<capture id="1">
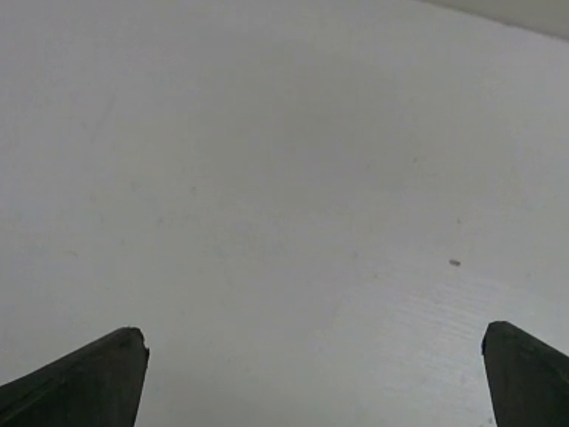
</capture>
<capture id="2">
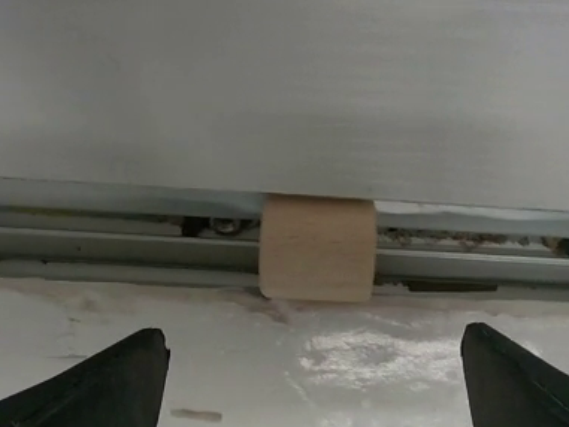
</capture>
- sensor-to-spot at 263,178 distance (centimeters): 15.1
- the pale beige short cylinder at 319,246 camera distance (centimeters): 15.0
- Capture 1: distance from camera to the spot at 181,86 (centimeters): 47.8
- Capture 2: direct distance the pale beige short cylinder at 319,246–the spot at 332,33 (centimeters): 5.1
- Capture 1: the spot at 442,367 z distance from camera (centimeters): 39.1
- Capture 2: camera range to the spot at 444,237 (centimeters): 16.0
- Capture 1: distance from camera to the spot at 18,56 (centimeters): 50.3
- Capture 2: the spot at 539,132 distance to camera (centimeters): 13.7
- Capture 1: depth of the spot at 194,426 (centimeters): 40.0
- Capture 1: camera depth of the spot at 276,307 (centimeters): 41.8
